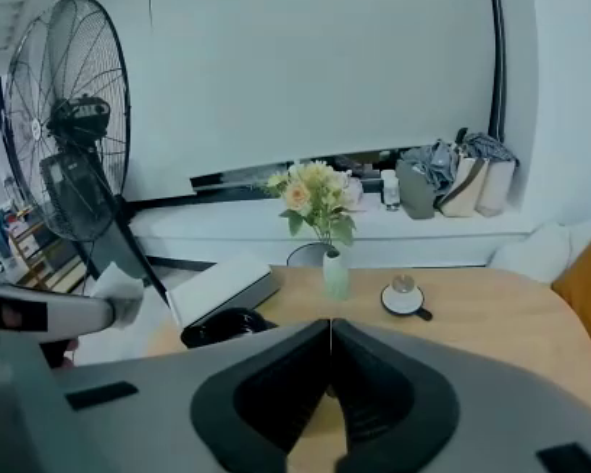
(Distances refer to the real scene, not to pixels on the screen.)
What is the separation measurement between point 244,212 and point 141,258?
1.828 feet

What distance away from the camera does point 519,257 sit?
56.8 centimetres

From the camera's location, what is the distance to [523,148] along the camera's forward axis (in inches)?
19.15

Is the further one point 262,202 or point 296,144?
point 262,202

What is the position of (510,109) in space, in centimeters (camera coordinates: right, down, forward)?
(80.9, -49.1, 51.2)

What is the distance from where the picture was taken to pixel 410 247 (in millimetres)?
801

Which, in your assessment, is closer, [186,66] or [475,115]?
[475,115]

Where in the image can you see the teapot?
[222, 325]

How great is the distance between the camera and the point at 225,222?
112.9 centimetres

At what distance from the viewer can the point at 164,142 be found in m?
1.107

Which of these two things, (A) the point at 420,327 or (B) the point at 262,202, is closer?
(A) the point at 420,327

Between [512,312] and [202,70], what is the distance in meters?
1.383

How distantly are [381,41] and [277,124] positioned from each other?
543 millimetres

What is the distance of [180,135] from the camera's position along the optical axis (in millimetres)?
1055

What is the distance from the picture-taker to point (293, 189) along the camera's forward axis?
313mm

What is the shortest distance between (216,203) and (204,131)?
44.5 cm

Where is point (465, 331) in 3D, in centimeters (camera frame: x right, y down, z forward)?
(31.4, 18.9, 32.2)

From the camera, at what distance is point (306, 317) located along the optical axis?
460 millimetres
